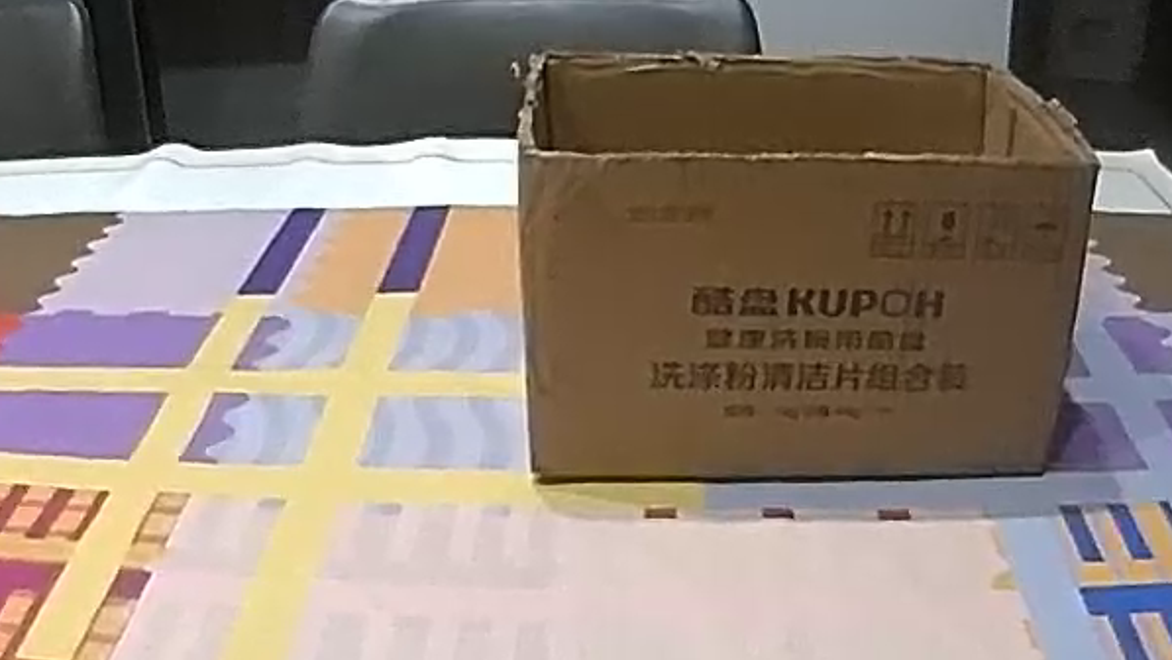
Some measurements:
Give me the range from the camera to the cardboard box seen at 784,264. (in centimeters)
Maybe 46.7 cm.

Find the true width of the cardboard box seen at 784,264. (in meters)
0.228 m wide.

